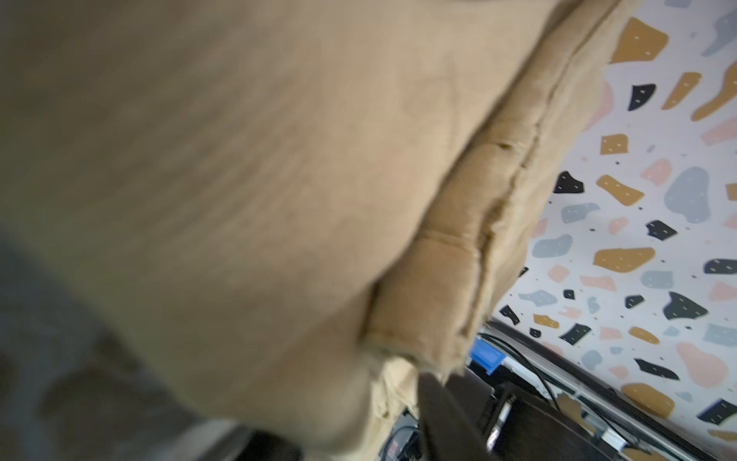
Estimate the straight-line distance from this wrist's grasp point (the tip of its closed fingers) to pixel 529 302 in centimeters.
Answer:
48.3

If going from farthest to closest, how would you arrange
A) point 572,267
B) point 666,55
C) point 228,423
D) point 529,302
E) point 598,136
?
point 529,302, point 572,267, point 598,136, point 666,55, point 228,423

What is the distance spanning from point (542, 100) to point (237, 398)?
10.9cm

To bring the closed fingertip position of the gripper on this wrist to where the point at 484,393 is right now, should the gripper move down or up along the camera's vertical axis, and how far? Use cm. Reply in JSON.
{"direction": "down", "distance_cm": 7.9}

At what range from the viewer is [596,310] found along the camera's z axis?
40.9cm

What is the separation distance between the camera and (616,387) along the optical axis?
44.4 cm

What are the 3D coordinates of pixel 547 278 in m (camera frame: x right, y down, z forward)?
(0.303, 0.069, 0.428)

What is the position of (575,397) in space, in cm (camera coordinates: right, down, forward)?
(37.6, 27.2, 45.9)

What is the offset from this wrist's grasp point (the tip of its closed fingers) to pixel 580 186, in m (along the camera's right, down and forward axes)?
(0.287, -0.110, 0.247)

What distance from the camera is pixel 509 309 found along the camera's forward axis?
0.500m

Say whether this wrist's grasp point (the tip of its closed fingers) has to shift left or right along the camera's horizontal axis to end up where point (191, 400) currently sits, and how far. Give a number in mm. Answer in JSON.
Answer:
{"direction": "left", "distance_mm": 33}

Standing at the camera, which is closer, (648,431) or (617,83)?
(617,83)

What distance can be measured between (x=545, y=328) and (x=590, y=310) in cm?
8.4

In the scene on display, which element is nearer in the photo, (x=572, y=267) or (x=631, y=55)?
(x=631, y=55)

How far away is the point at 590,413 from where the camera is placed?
0.454m

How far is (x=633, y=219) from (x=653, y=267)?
0.072 metres

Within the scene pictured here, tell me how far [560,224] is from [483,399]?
284 mm

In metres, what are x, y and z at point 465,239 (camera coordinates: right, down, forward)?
(0.026, 0.001, 0.067)

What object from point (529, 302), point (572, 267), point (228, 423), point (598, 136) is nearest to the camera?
point (228, 423)

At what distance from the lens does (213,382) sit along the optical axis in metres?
0.049

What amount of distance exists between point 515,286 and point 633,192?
212mm

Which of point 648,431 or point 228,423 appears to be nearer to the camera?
point 228,423

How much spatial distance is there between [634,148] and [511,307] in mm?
301

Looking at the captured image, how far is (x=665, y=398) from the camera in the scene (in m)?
0.404

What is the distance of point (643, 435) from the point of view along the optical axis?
1.361ft

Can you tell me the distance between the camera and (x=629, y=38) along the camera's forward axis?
0.852 feet

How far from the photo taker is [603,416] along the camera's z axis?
44.2cm
